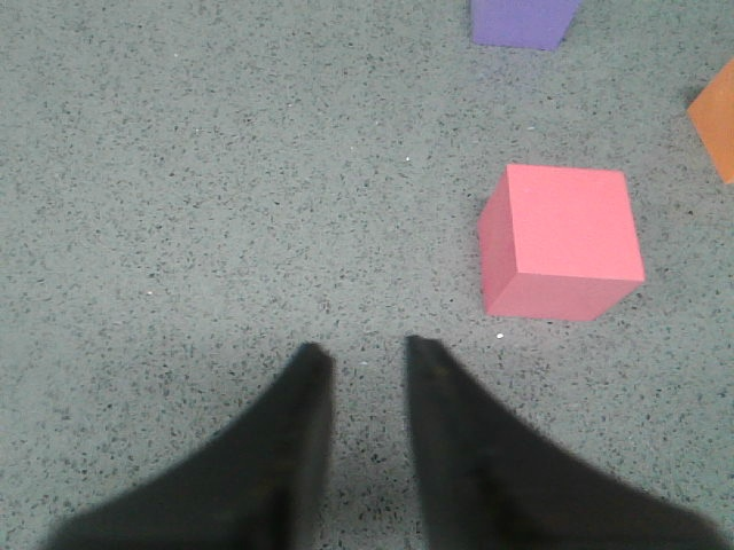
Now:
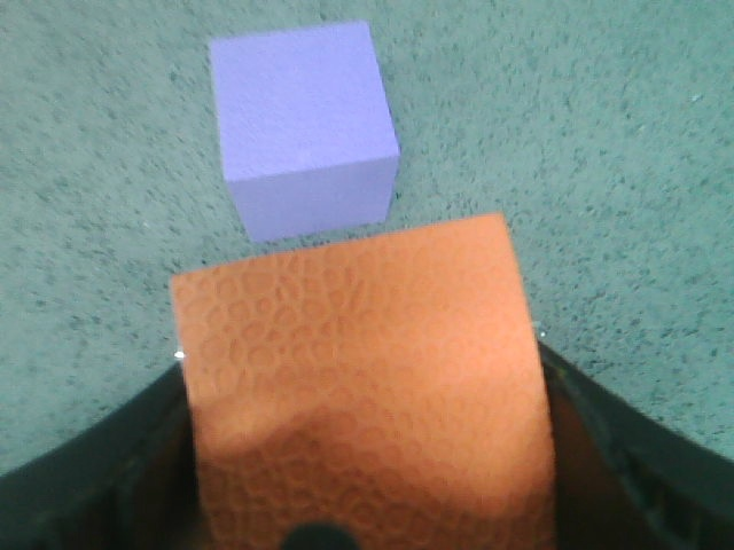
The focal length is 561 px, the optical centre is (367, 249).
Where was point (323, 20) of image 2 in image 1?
out of view
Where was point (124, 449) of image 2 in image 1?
on the gripper
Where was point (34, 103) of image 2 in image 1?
out of view
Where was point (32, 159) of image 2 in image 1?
out of view
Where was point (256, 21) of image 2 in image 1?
out of view
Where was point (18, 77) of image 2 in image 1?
out of view
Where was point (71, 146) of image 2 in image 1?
out of view
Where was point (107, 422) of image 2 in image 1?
on the gripper
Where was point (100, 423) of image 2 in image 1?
on the gripper
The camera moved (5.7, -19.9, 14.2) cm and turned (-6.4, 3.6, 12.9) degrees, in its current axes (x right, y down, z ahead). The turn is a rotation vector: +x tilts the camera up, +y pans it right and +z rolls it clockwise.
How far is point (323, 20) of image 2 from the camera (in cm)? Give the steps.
Match in image 1: out of view, so can't triangulate
Depth ~ 28.1 cm
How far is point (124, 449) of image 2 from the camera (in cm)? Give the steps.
Match in image 1: it moves with the camera, so can't triangulate
Depth ~ 7.6 cm
